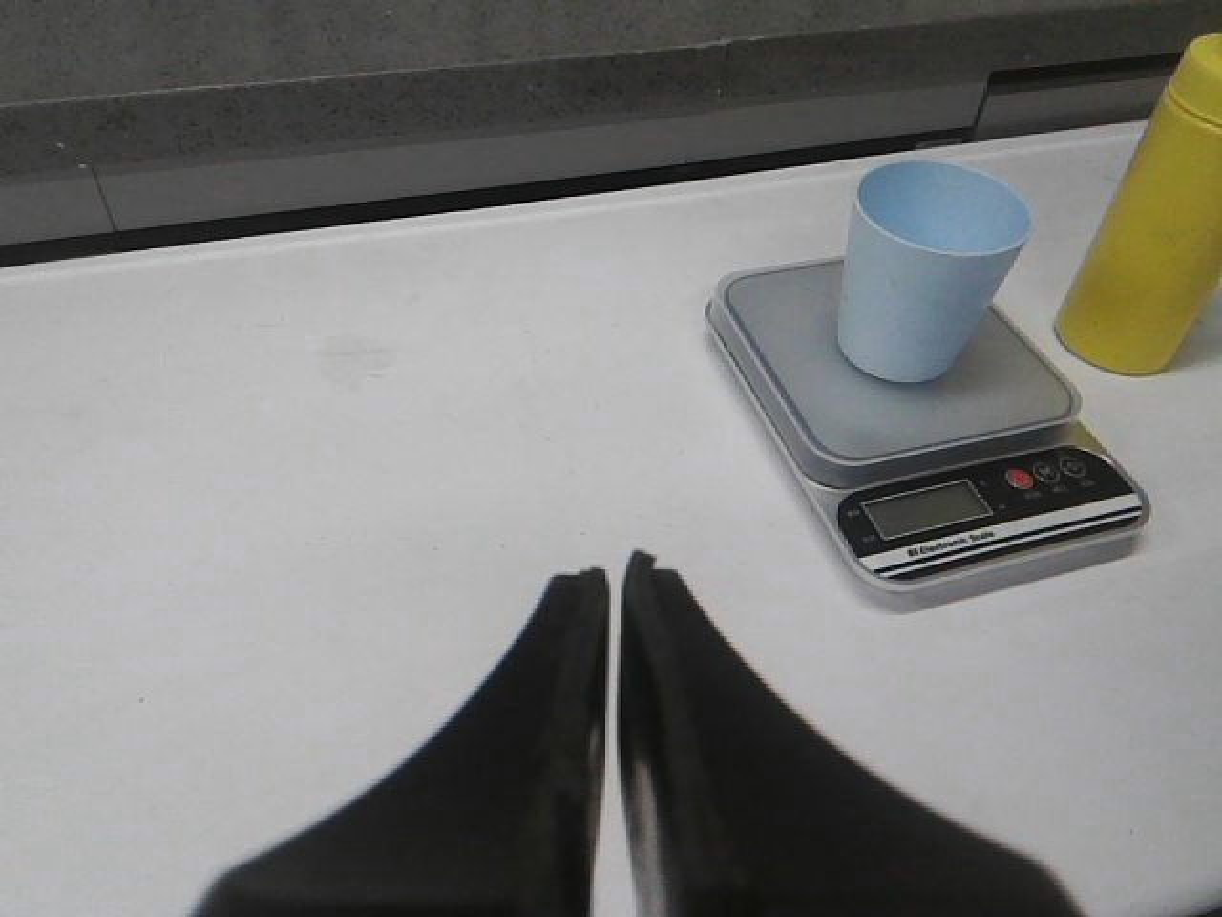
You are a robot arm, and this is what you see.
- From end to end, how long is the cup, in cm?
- about 10.0 cm
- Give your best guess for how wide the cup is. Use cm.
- about 6.3 cm
